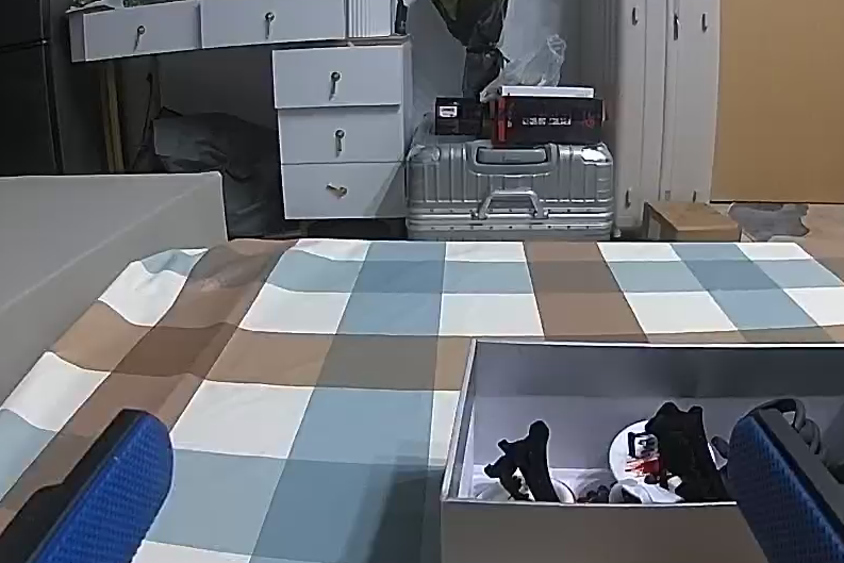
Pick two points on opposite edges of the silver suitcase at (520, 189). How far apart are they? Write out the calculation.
Actual span ≈ 47.4 cm
Edge pixels: (406, 189), (613, 189)
Span in the image = 613 − 406 = 207 px
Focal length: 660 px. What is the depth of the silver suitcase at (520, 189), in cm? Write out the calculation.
Depth = focal length × actual span / span in the image = 660 × 47.4 / 207 = 151.1 cm
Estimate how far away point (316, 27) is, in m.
1.583
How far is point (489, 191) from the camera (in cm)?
147.2
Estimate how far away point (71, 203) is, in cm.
51.6
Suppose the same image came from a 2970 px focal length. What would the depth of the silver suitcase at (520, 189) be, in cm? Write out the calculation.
Depth = focal length × actual span / span in the image = 2970 × 47.4 / 207 = 680.1 cm
